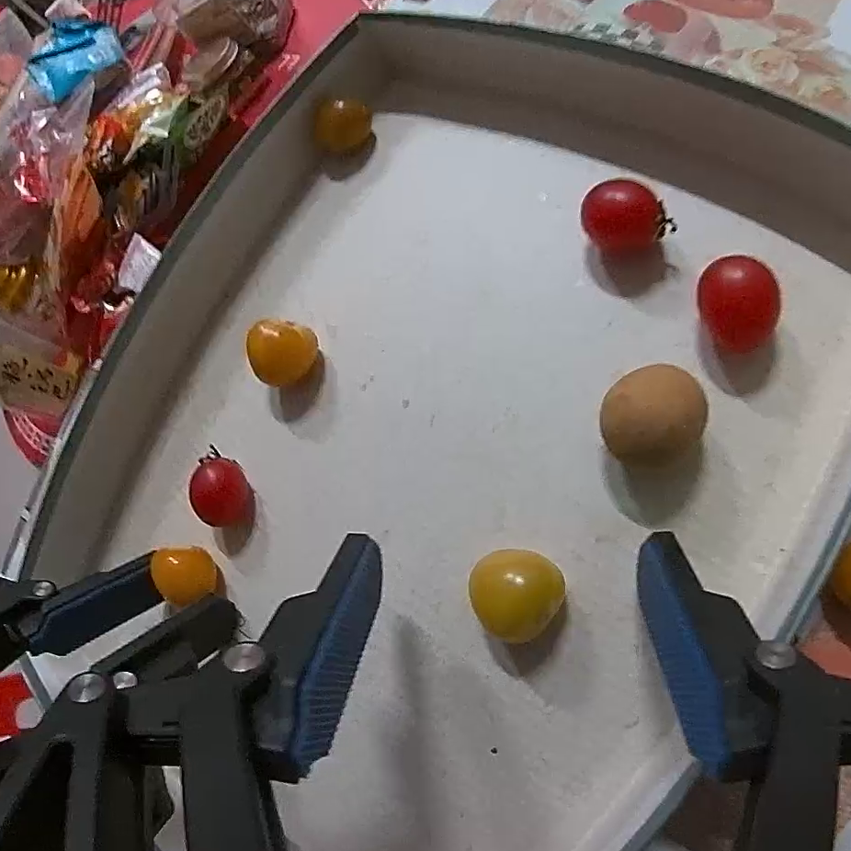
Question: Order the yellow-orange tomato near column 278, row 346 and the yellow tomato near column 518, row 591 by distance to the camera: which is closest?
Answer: yellow tomato

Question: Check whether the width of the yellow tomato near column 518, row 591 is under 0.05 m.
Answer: yep

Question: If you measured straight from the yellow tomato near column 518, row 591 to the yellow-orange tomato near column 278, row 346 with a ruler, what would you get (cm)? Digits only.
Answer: 9.7

